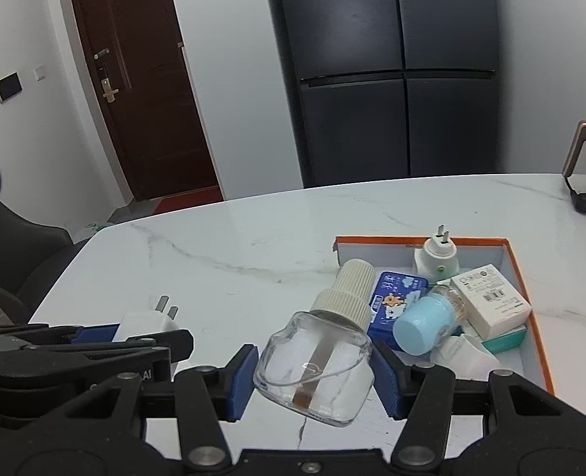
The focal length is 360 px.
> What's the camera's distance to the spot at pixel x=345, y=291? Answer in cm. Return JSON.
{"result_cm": 14.1}
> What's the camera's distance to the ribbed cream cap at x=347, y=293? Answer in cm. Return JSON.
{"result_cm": 14.0}
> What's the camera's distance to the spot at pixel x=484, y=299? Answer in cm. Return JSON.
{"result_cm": 31.6}
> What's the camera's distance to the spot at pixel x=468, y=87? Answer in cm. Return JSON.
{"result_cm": 121.1}
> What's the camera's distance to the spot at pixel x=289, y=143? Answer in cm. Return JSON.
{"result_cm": 138.9}
